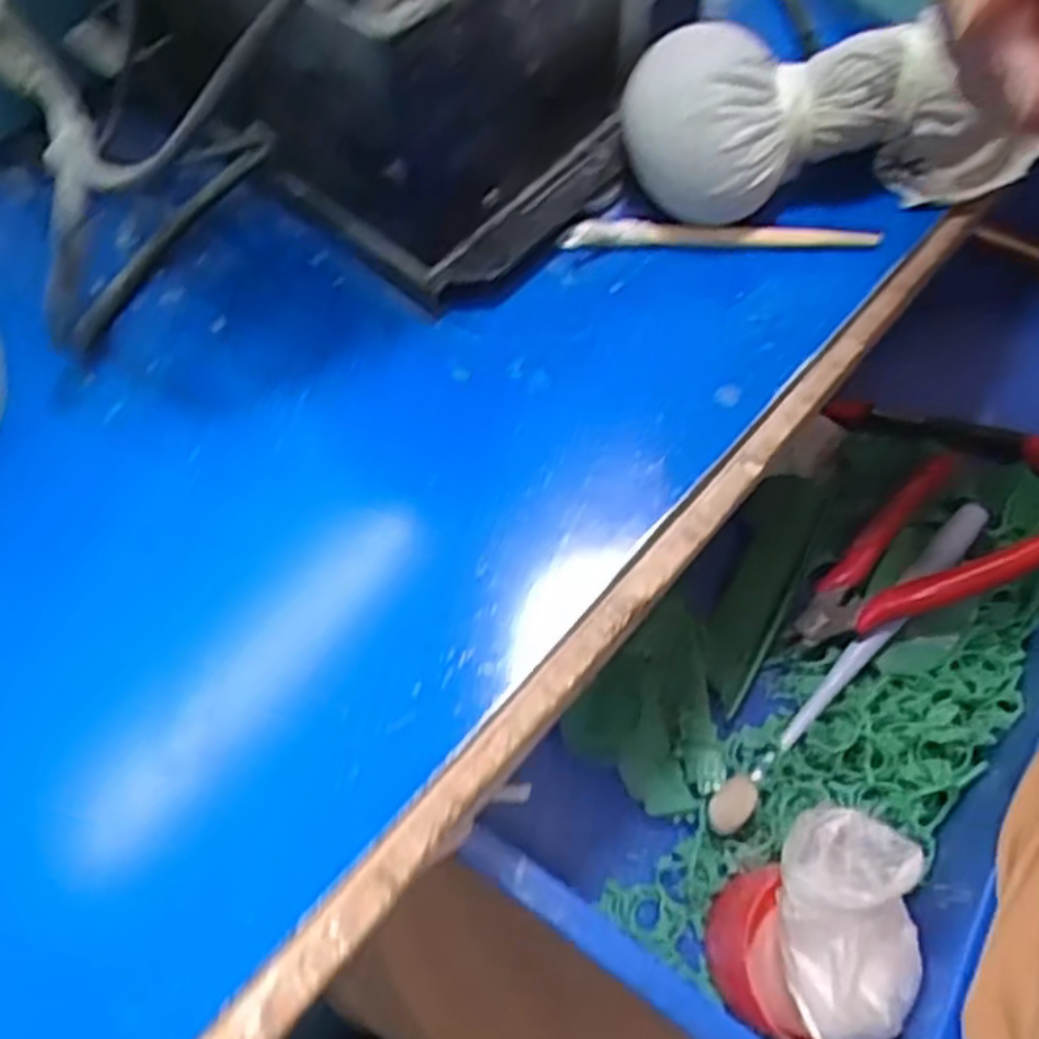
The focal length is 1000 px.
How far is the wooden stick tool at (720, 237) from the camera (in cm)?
35.1
